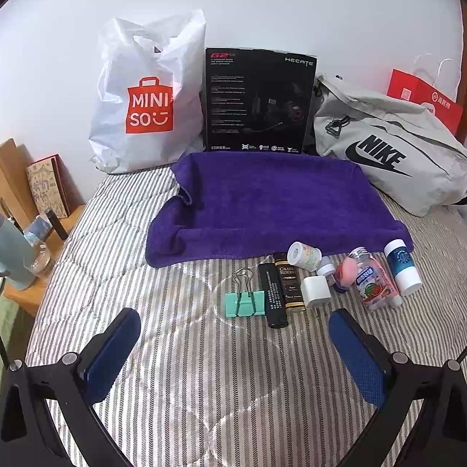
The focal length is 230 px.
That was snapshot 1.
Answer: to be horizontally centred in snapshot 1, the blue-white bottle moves left.
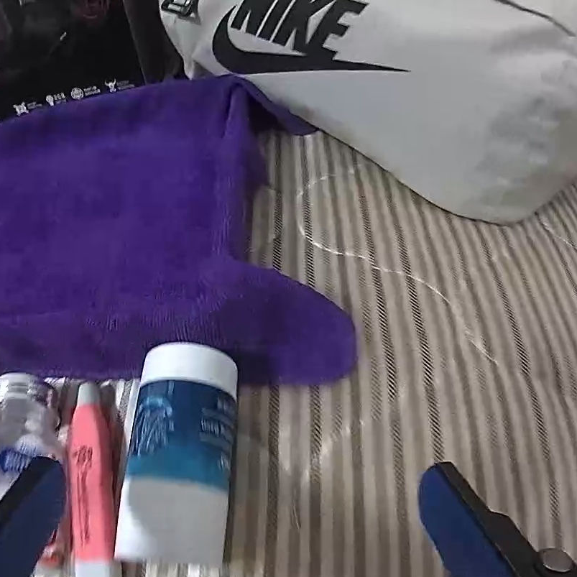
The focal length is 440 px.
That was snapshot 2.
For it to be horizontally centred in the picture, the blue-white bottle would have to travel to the right.
